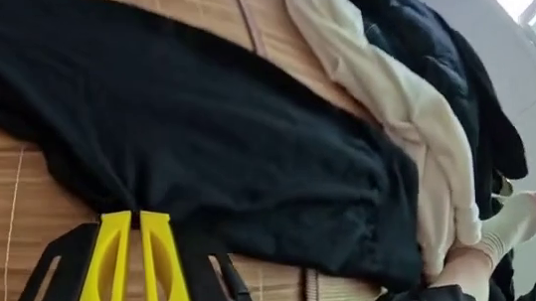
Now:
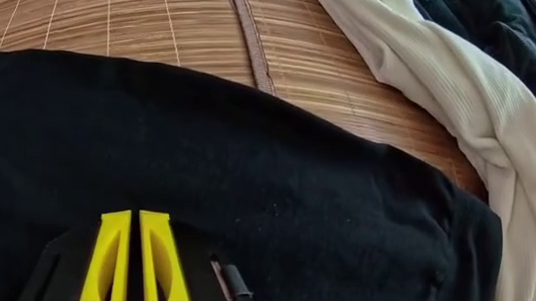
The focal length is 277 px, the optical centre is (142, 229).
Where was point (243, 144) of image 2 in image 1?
[259, 87]
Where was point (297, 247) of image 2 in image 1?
[297, 144]
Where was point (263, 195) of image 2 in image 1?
[274, 114]
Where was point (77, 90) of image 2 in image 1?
[146, 33]
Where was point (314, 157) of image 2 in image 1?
[299, 103]
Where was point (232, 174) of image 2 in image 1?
[255, 100]
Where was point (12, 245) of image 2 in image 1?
[103, 116]
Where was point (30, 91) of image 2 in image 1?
[105, 24]
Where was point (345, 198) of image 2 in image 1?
[318, 127]
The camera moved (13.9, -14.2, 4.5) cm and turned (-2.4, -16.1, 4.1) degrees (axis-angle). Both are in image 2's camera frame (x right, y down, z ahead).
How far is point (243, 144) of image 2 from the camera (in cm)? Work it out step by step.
Same point in image 1: (259, 87)
Lens distortion: too large to triangulate
Depth by eye ~ 21.4 cm
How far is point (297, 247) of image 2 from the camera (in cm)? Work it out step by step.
Same point in image 1: (297, 144)
Lens distortion: too large to triangulate
Depth by eye ~ 18.3 cm
